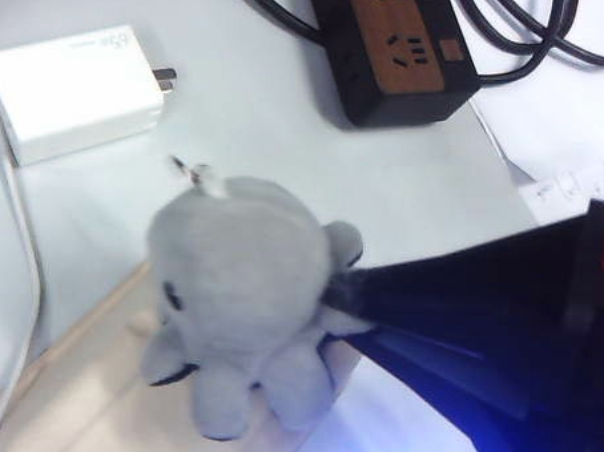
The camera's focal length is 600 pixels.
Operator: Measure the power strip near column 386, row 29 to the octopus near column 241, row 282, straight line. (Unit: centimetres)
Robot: Approx. 21.0 cm.
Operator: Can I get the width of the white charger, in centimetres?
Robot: Approx. 4.8 cm.
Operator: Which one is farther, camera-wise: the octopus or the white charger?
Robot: The white charger.
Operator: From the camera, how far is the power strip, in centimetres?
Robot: Approx. 32.7 cm.
